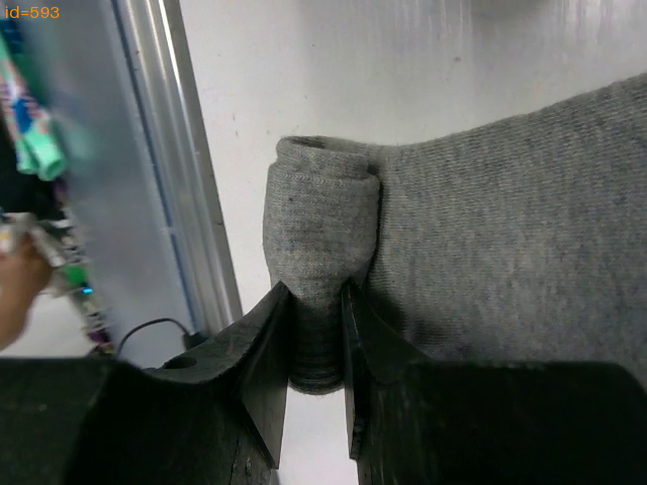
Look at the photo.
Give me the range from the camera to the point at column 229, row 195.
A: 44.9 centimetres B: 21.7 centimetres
B: 21.7 centimetres

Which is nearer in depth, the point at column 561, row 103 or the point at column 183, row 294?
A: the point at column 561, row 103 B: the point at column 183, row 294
A: the point at column 561, row 103

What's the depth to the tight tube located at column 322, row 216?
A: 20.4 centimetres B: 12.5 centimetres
B: 12.5 centimetres

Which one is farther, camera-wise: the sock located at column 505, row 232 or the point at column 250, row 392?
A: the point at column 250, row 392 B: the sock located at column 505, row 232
B: the sock located at column 505, row 232

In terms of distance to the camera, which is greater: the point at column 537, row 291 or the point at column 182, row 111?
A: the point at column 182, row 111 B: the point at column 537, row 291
A: the point at column 182, row 111

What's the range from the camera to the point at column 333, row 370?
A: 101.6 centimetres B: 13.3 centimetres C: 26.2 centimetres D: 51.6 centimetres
B: 13.3 centimetres

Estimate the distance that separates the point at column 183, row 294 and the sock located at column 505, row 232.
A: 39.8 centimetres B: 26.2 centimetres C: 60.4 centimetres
B: 26.2 centimetres

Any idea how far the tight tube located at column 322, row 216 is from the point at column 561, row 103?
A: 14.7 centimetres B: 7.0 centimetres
B: 7.0 centimetres

